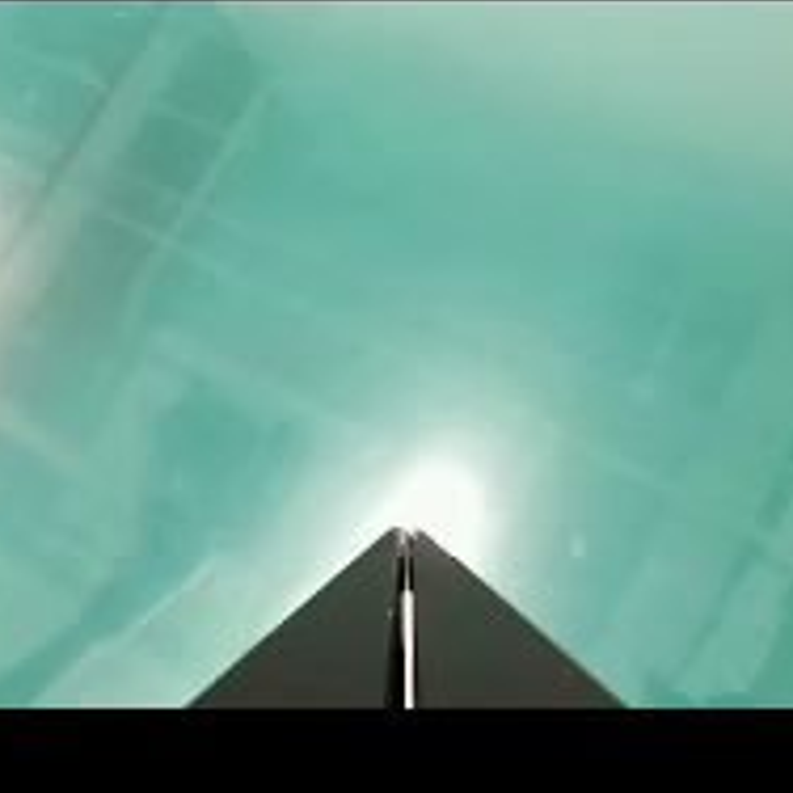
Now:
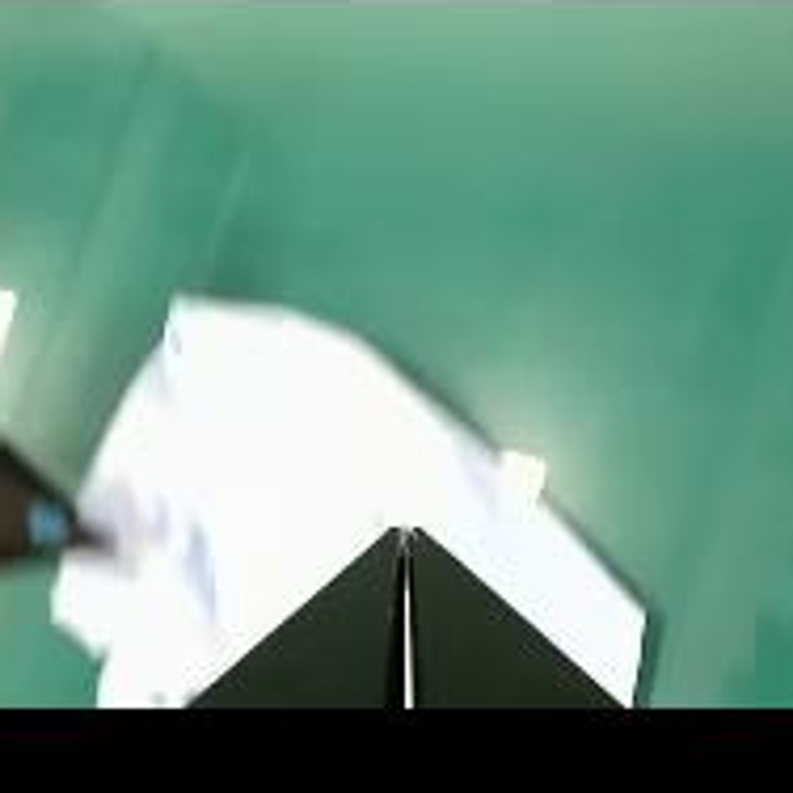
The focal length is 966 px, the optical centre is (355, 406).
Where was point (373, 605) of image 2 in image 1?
on the gripper
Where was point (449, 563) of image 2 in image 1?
on the gripper
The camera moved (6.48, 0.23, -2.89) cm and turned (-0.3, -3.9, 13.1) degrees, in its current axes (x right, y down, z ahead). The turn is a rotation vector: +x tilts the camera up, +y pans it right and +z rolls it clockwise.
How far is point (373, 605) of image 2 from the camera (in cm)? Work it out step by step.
Same point in image 1: it moves with the camera, so can't triangulate
Depth ≈ 13.3 cm
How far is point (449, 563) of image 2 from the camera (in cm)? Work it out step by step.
Same point in image 1: it moves with the camera, so can't triangulate
Depth ≈ 14.9 cm
